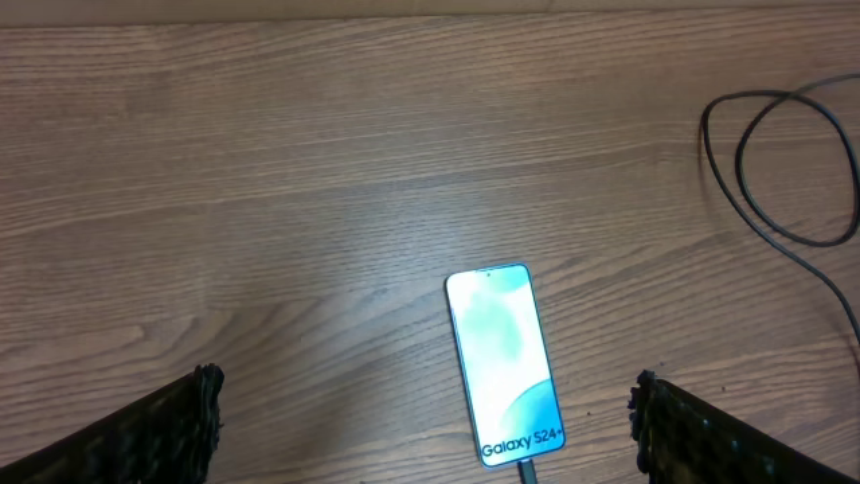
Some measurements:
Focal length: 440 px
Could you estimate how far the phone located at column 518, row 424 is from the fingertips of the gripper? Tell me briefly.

293 mm from the fingertips.

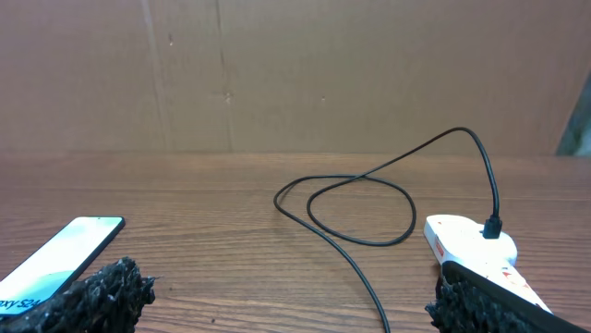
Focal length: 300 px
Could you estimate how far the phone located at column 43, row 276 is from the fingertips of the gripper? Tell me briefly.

372 mm from the fingertips.

